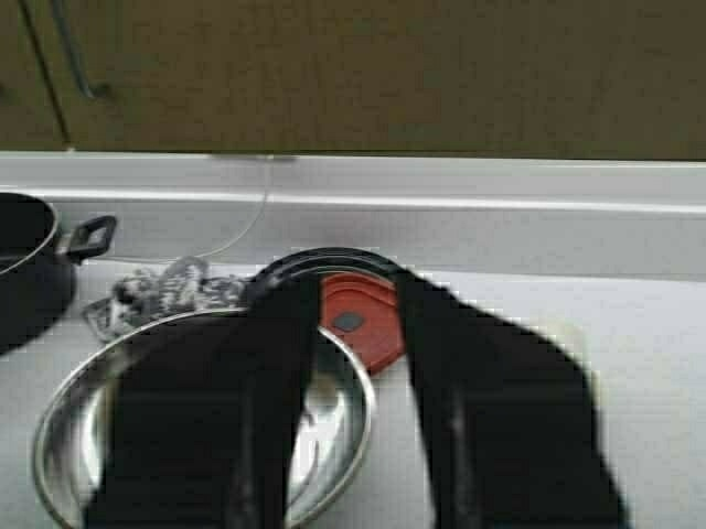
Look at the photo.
pixel of the bowl - (332, 418)
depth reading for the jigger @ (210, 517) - not in this picture
